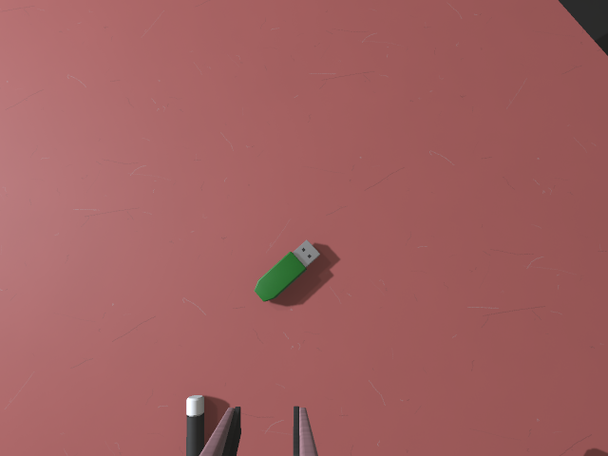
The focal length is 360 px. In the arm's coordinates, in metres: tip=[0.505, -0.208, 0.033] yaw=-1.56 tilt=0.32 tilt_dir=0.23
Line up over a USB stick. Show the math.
USB stick: at (286, 272)
Spot straight below the gripper: (289, 371)
Error right in the image ≈ -0.001 m
Error up in the image ≈ 0.057 m
Image right, in the arm's axes = (cos(yaw), sin(yaw)) = (cos(-1.56), sin(-1.56)) = (0.011, -1.000)
Image up, in the arm's axes = (-sin(yaw), cos(yaw)) = (1.000, 0.011)
Move = error right × image right + error up × image up = -0.001 × (0.011, -1.000) + 0.057 × (1.000, 0.011) = (0.057, 0.002) m
Target = tip + move = (0.505, -0.208) + (0.057, 0.002) = (0.562, -0.206) m
Length of the move = √(0.057² + 0.002²) = 0.057 m
Lined up already (within 0.02 m)? 0.057 ≥ 0.02, so no
